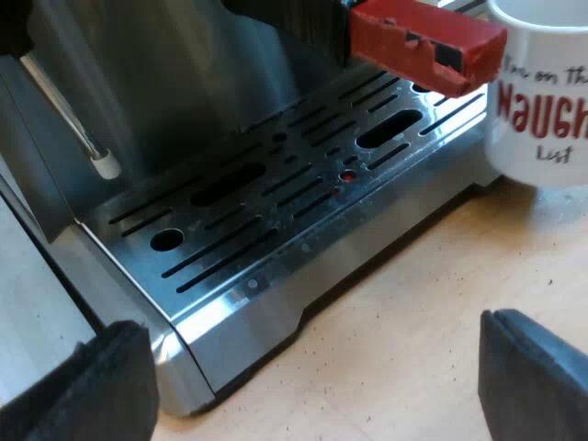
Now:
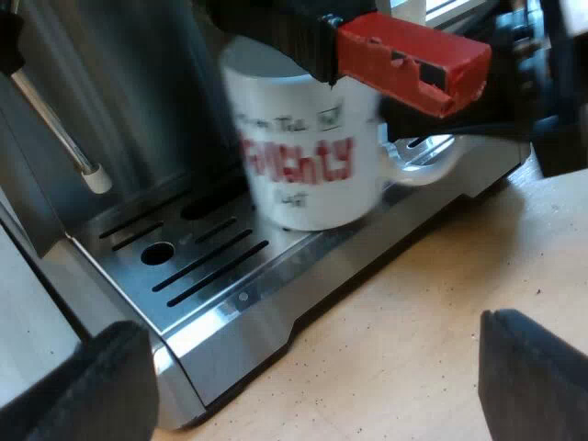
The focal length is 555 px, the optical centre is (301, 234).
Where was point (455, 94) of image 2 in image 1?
[471, 76]
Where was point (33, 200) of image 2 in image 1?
[43, 186]
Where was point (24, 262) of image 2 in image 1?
[34, 247]
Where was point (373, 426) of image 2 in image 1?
[381, 415]
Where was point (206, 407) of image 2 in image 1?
[215, 393]
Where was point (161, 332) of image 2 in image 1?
[170, 318]
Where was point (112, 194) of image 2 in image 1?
[122, 179]
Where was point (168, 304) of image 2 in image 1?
[177, 290]
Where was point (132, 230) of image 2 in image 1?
[142, 215]
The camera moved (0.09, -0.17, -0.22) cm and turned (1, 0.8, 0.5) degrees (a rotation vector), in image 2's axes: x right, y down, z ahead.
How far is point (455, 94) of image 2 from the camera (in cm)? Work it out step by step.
Match in image 1: (471, 76)
Lens distortion: small
With the camera's turn undone = (471, 76) rotated by (-1, -0.8, -0.5) degrees = (460, 86)
Shift in y = 86 - 94 = -8 px, too small to triangulate
Depth by eye ≈ 15.8 cm
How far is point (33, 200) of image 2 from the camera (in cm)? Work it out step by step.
Match in image 1: (43, 186)
Lens distortion: small
With the camera's turn undone = (43, 186) rotated by (-1, -0.8, -0.5) degrees = (33, 198)
Shift in y = 198 - 200 = -2 px, too small to triangulate
Depth by eye ≈ 32.2 cm
